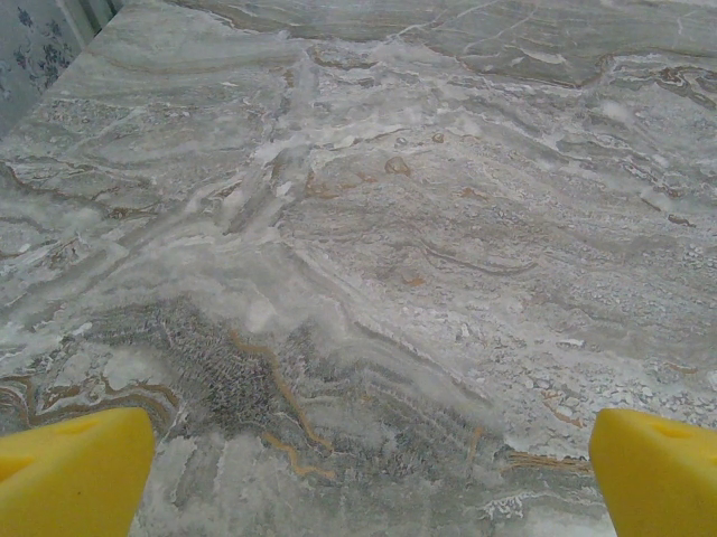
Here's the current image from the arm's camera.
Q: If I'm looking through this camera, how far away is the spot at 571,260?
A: around 19.4 centimeters
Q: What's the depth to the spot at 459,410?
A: around 15.5 centimeters
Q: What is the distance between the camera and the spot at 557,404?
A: around 15.5 centimeters
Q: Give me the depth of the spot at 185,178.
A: around 23.2 centimeters
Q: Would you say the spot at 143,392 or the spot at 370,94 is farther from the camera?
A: the spot at 370,94
